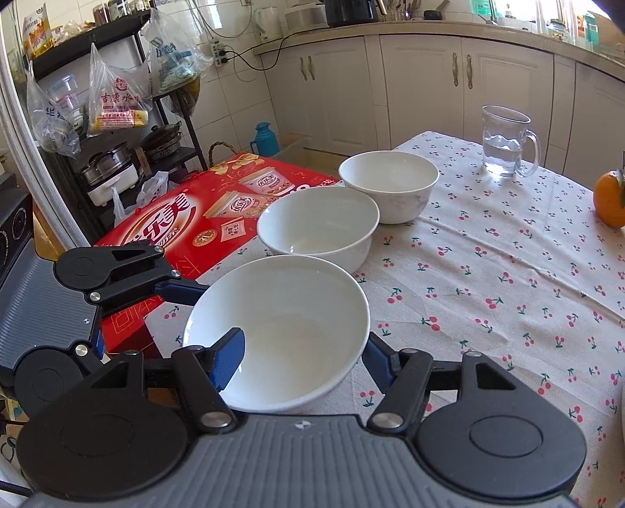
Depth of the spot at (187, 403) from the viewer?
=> 6.1 cm.
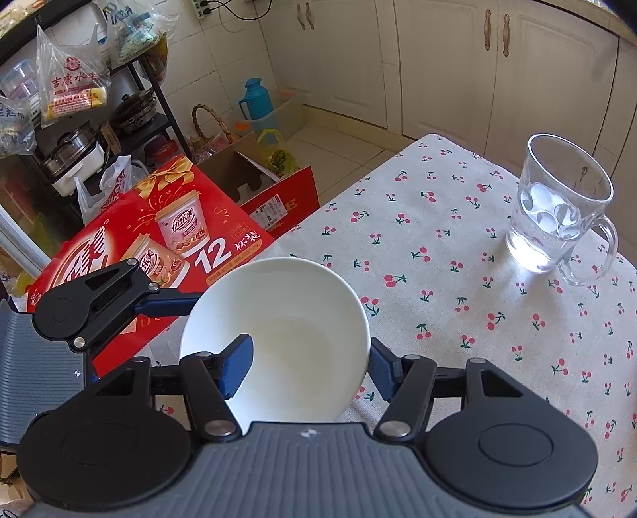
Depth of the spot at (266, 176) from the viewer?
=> 84.4 cm.
